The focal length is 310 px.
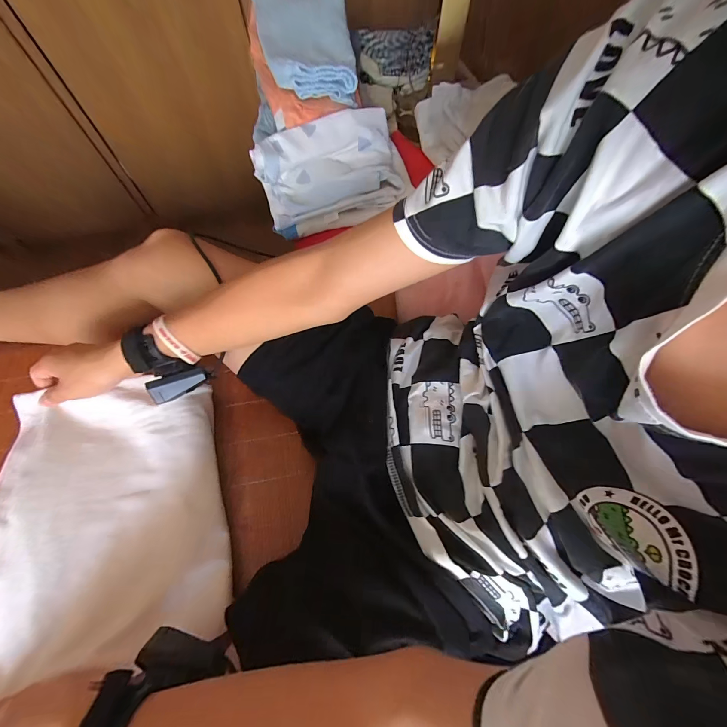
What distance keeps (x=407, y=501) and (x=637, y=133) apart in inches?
11.72

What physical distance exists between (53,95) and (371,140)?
1.148 m

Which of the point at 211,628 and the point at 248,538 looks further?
the point at 248,538

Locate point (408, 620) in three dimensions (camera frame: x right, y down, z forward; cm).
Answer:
(4.0, 22.7, 27.7)

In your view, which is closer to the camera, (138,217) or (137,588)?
(137,588)

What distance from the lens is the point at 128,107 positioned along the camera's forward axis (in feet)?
3.419

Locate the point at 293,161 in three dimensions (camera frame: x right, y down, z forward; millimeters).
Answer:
(-115, -330, 514)

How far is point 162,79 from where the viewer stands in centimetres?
99.5

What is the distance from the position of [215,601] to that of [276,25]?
0.895 metres

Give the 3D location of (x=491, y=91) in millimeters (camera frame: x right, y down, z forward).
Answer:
(244, -517, 597)

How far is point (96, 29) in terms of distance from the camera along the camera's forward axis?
0.853 metres

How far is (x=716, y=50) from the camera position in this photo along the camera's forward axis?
133 mm

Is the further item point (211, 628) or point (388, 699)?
point (211, 628)

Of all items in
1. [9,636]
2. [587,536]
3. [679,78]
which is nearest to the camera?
[679,78]

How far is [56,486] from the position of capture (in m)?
0.358

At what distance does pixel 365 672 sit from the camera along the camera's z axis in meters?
0.202

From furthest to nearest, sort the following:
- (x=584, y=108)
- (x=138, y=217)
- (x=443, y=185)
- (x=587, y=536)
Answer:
(x=138, y=217) > (x=587, y=536) > (x=443, y=185) > (x=584, y=108)

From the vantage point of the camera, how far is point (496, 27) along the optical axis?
742 millimetres

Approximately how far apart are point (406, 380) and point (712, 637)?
0.263 meters

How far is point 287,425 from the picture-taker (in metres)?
0.492

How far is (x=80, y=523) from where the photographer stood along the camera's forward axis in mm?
352

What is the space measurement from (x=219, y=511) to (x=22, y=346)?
0.466 metres

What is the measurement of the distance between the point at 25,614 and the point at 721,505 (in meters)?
0.567
